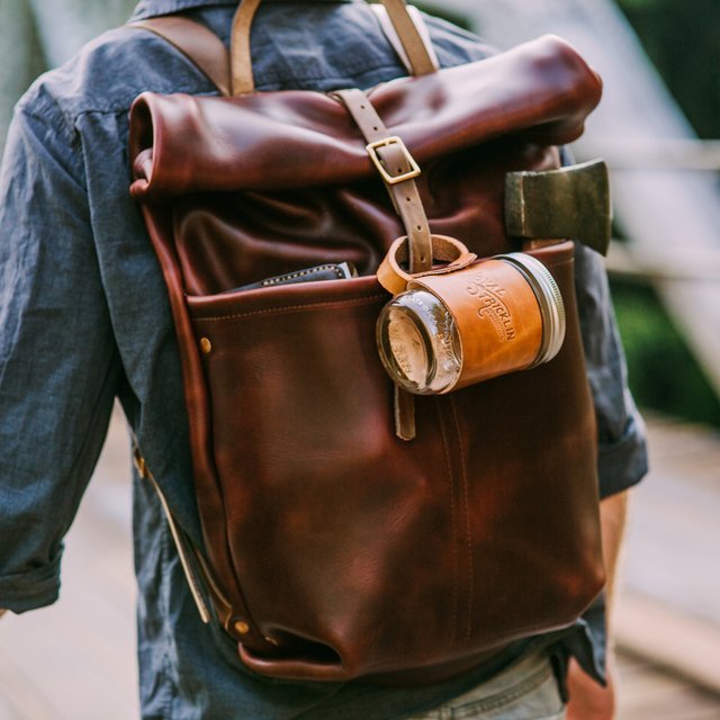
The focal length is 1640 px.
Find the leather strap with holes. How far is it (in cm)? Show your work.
Position in the image: (405, 207)
Opposite edges: (361, 92), (415, 433)
Size in pixels = √((415 - 361)² + (433 - 92)²) = 345 px
Real size ≈ 23.0 cm
Depth = focal length · real size / size in pixels = 1640 · 23.0 / 345 = 109.3 cm
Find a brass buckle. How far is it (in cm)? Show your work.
Position in the image: (384, 169)
Opposite edges: (374, 142), (412, 178)
Size in pixels = √((412 - 374)² + (178 - 142)²) = 52 px
Real size ≈ 3.5 cm
Depth = focal length · real size / size in pixels = 1640 · 3.5 / 52 = 110.4 cm
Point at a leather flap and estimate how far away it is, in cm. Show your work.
Position in the image: (333, 137)
Opposite edges: (134, 158), (600, 87)
Size in pixels = √((600 - 134)² + (158 - 87)²) = 471 px
Real size ≈ 31.7 cm
Depth = focal length · real size / size in pixels = 1640 · 31.7 / 471 = 110.4 cm
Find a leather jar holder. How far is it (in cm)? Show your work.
Position in the image: (467, 318)
Opposite edges: (377, 330), (564, 307)
Size in pixels = √((564 - 377)² + (330 - 307)²) = 188 px
Real size ≈ 12.0 cm
Depth = focal length · real size / size in pixels = 1640 · 12.0 / 188 = 104.7 cm
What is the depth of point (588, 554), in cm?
116.5
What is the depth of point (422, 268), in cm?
107.8
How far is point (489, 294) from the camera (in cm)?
104.7
